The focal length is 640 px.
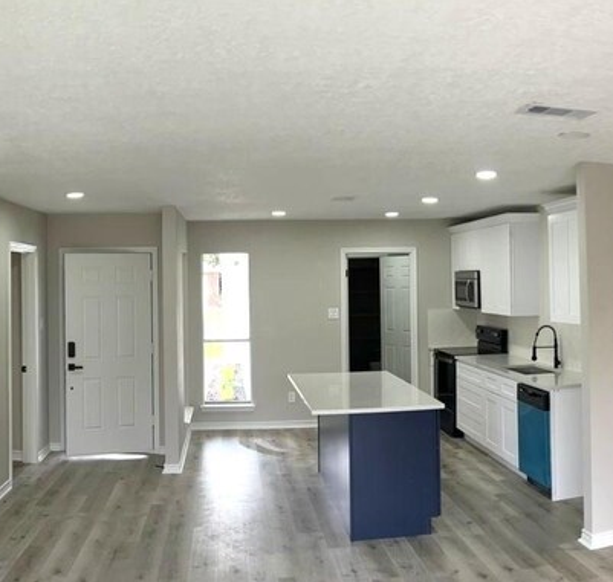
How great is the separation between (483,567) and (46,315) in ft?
15.4

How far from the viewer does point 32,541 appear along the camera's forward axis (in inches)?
162

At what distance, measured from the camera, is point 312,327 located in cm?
734

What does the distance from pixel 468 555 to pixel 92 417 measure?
13.1 feet

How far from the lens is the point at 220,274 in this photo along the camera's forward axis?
738 centimetres

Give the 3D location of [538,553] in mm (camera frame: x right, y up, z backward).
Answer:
(1388, -1570, -3663)

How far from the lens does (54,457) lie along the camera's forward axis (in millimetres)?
6225

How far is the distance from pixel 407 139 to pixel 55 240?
4.25 m

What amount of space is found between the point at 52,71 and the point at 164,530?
3.04 metres

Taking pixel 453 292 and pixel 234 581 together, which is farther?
pixel 453 292

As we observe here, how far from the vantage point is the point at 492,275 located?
6.29m

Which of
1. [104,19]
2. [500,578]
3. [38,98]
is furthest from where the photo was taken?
[500,578]

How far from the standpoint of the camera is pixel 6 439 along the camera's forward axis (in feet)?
17.2

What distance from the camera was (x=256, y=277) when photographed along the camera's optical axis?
7.33 meters

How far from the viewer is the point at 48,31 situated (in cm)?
200

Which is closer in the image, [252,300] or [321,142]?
[321,142]

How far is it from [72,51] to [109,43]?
148 millimetres

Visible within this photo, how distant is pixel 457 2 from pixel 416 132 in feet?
4.56

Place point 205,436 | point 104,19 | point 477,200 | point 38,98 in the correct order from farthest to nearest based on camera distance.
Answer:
point 205,436
point 477,200
point 38,98
point 104,19

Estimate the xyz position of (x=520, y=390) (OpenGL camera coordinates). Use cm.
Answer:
(169, -79, -496)

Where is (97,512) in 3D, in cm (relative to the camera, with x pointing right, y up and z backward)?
(-152, -162, -465)

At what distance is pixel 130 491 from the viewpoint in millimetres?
5174
